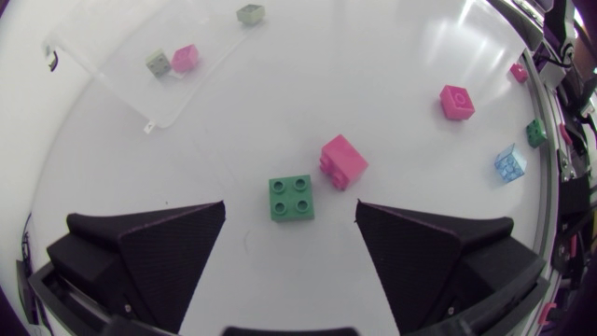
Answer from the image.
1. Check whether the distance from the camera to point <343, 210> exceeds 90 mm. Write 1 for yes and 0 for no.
1
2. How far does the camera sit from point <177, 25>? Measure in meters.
0.335 m
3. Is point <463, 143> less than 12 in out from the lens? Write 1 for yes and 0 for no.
1
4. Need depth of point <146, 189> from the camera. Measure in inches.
7.5 in
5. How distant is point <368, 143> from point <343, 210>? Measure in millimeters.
64 mm
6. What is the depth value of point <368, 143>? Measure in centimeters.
18.1 cm
